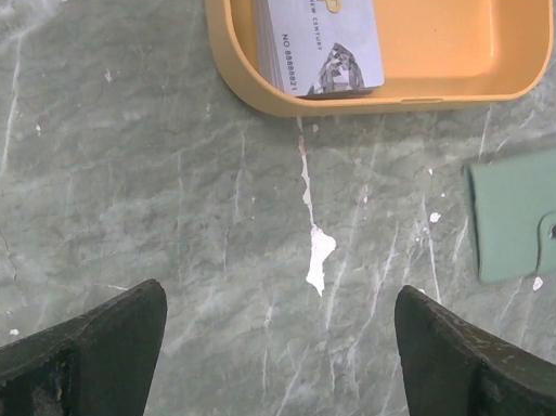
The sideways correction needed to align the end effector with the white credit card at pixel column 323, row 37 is 1.7 cm right.
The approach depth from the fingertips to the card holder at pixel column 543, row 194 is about 13.7 cm.
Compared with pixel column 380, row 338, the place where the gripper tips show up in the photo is higher.
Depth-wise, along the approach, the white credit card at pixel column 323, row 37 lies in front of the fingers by 12.6 cm.
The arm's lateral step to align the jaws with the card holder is 16.7 cm right.
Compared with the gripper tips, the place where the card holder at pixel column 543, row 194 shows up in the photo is higher.
